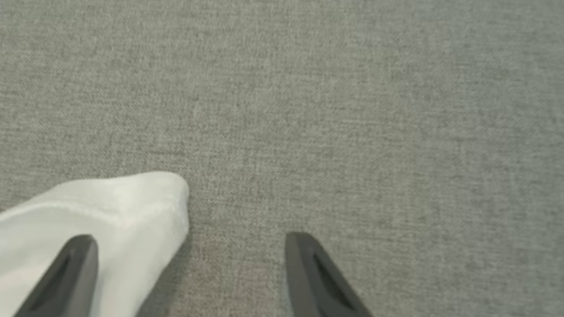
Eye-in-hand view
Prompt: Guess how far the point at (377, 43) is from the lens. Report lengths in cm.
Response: I'd say 18.0 centimeters.

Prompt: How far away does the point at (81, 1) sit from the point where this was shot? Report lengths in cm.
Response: It's 17.6 centimeters away.

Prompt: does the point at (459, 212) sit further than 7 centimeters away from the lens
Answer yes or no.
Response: Yes

